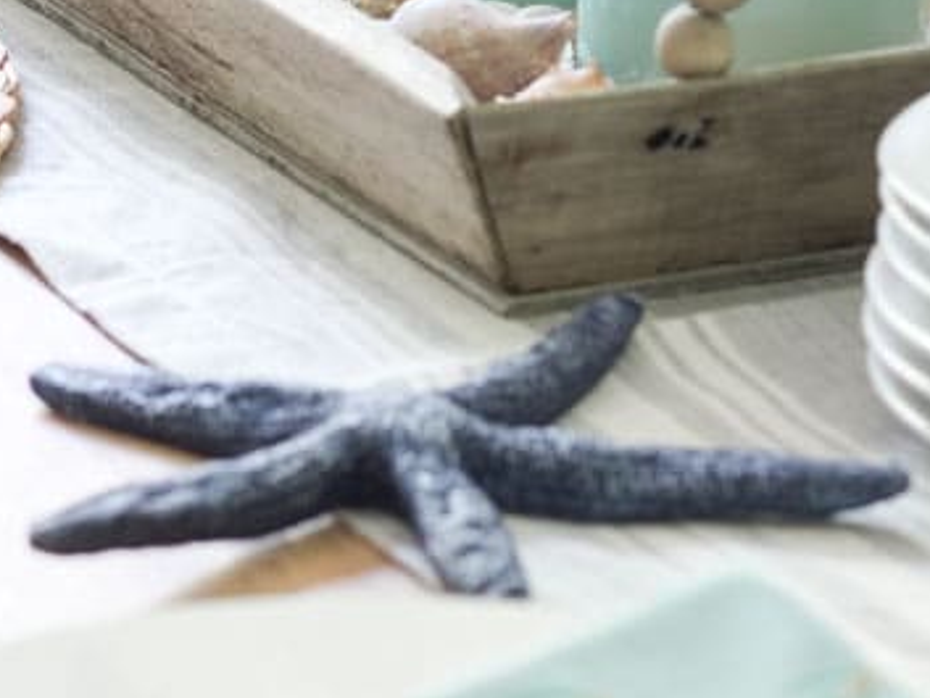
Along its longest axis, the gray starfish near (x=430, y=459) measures 0.206 m.
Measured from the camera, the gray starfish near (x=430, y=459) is 1.383 m away.
